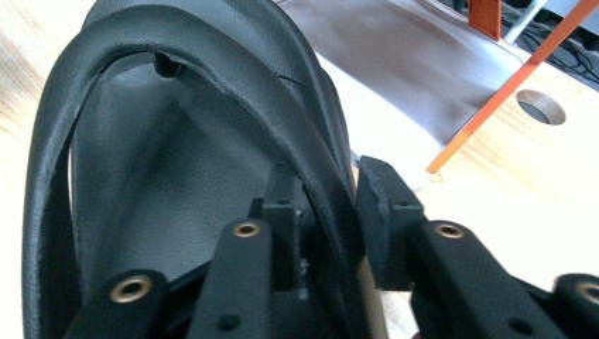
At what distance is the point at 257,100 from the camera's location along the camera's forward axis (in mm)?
90

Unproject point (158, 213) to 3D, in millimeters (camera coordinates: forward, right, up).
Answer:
(147, -67, -21)

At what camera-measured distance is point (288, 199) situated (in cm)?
8.0

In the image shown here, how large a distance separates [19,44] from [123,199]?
8.30 inches

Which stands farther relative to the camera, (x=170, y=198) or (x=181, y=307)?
(x=170, y=198)

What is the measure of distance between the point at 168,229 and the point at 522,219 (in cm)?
24.3

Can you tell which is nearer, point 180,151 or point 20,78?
point 180,151

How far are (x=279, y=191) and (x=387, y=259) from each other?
0.109 feet

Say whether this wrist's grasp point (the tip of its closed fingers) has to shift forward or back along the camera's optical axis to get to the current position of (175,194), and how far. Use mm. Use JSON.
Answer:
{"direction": "forward", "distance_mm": 37}

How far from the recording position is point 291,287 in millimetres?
80

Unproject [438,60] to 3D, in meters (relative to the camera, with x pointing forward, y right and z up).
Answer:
(0.308, 0.142, 0.112)

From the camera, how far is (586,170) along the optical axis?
26.6 centimetres

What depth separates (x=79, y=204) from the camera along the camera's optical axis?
14.6cm

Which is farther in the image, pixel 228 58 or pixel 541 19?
pixel 541 19

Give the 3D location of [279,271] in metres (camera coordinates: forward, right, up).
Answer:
(0.080, -0.005, -0.026)

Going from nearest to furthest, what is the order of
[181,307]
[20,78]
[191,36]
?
[181,307] → [191,36] → [20,78]

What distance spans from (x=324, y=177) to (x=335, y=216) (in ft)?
0.039

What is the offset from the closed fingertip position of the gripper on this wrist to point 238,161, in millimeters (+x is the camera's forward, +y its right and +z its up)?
(40, -39, 13)

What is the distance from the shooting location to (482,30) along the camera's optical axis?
0.344 meters

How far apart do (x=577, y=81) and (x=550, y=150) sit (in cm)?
13.2

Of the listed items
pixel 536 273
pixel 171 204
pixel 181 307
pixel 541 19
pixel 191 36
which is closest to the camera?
pixel 181 307

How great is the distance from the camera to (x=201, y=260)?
13.9 centimetres

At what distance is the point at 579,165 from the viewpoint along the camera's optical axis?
0.268 metres

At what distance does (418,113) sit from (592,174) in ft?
0.527

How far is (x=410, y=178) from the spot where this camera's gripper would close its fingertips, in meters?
0.131

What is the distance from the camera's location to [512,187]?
9.59 inches

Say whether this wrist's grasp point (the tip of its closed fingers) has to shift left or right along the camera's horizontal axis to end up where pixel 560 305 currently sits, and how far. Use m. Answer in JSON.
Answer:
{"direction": "right", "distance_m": 0.041}
